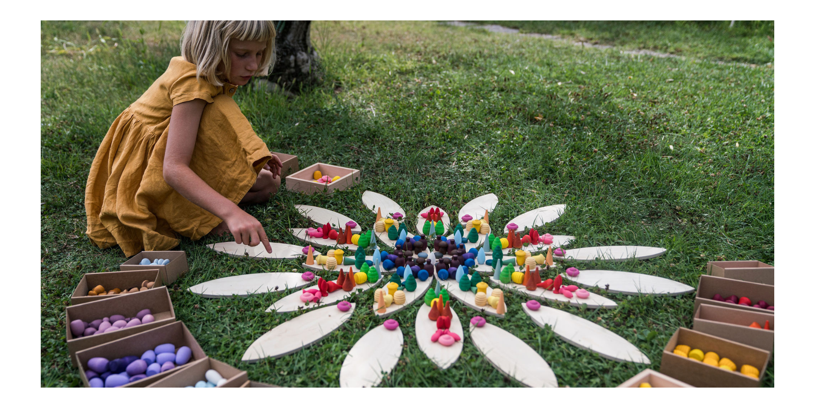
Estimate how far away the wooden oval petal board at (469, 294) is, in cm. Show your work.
Edge pixels: (434, 275), (504, 315)
Actual span ~ 36.8 cm
Apparent span = sqrt((504 - 434)**2 + (315 - 275)**2) = 81 px
Focal length ~ 510 px
Depth = focal length * actual span / apparent span = 510 * 36.8 / 81 = 231.7 cm
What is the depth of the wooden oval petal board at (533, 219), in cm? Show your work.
Edge pixels: (510, 223), (565, 204)
Actual span ~ 35.5 cm
Apparent span = sqrt((565 - 510)**2 + (223 - 204)**2) = 58 px
Depth = focal length * actual span / apparent span = 510 * 35.5 / 58 = 312.2 cm
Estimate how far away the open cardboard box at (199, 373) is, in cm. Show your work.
Edge pixels: (145, 386), (246, 385)
Actual span ~ 34.4 cm
Apparent span = sqrt((246 - 145)**2 + (386 - 385)**2) = 101 px
Depth = focal length * actual span / apparent span = 510 * 34.4 / 101 = 173.7 cm
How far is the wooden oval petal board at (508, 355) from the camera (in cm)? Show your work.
Edge pixels: (470, 326), (557, 387)
Actual span ~ 40.4 cm
Apparent span = sqrt((557 - 470)**2 + (387 - 326)**2) = 106 px
Depth = focal length * actual span / apparent span = 510 * 40.4 / 106 = 194.4 cm
